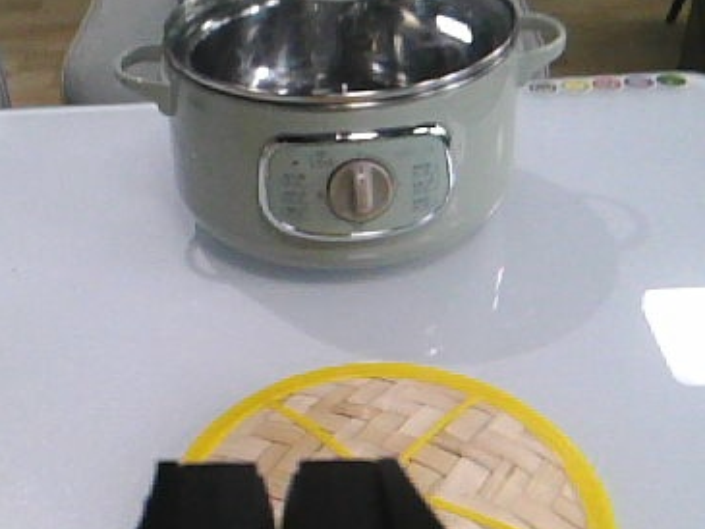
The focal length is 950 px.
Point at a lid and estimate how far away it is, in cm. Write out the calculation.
Position in the image: (362, 12)
Endpoints: (170, 17), (514, 17)
Size in pixels = 514 − 170 = 344 px
Real size ≈ 23.6 cm
Depth = focal length × real size ÷ size in pixels = 950 × 23.6 ÷ 344 = 65.2 cm
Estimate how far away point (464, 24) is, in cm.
63.0
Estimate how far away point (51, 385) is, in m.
0.582
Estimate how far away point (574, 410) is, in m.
0.538
